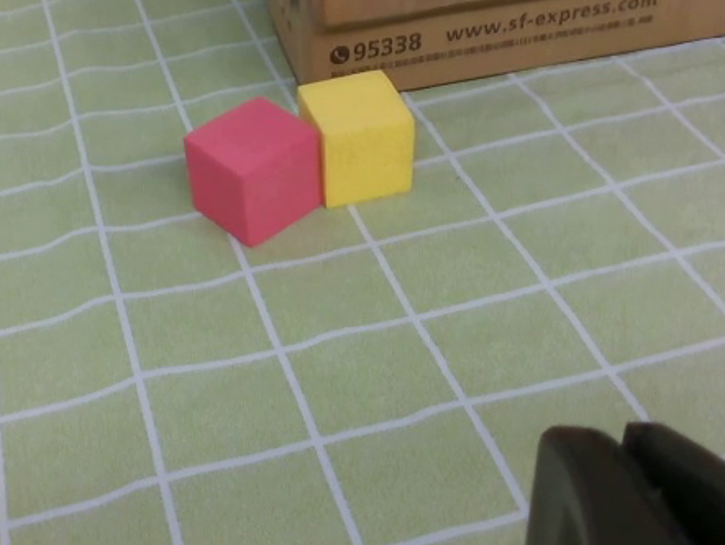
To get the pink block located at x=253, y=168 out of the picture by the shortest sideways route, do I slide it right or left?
Left
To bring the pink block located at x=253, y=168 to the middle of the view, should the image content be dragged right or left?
Right
